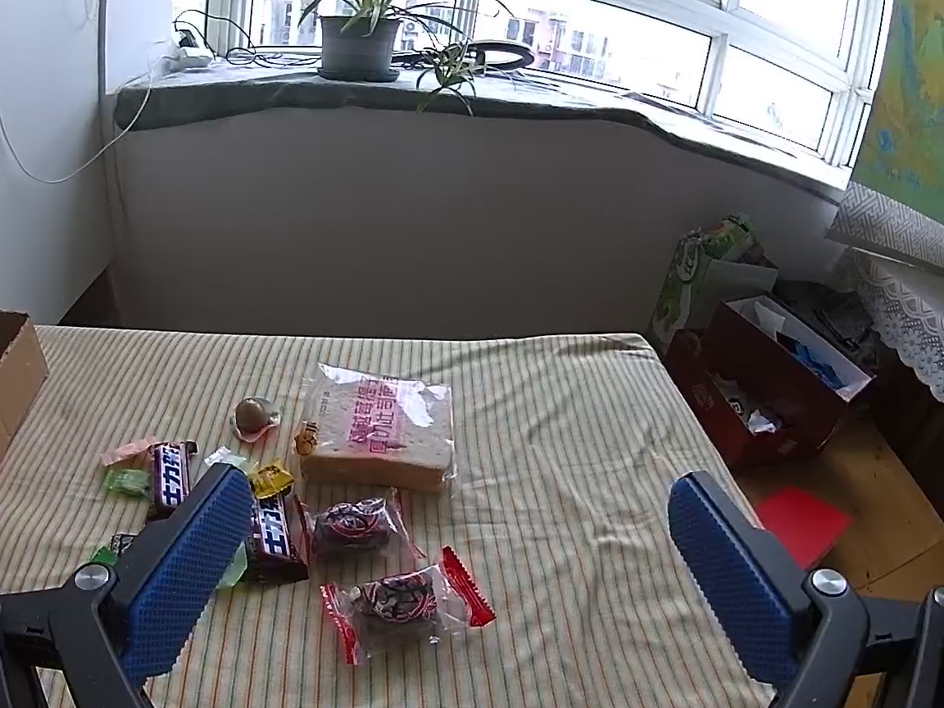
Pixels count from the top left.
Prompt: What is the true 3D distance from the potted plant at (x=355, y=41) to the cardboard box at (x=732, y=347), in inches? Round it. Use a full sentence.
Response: The cardboard box at (x=732, y=347) lies at a distance from the potted plant at (x=355, y=41) of about 32 in.

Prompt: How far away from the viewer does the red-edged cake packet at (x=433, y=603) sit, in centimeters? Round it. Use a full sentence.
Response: The red-edged cake packet at (x=433, y=603) is at a depth of 24 cm.

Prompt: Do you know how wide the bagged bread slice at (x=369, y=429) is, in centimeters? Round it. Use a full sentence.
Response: To grasp the bagged bread slice at (x=369, y=429), the gripper must open about 10 cm.

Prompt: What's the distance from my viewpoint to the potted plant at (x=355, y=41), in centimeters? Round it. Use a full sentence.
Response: The potted plant at (x=355, y=41) is at a depth of 73 cm.

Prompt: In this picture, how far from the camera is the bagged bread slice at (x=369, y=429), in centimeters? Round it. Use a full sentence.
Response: The bagged bread slice at (x=369, y=429) has a depth from the camera of 34 cm.

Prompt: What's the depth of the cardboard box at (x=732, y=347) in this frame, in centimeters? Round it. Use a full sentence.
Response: The range from the camera to the cardboard box at (x=732, y=347) is 78 cm.

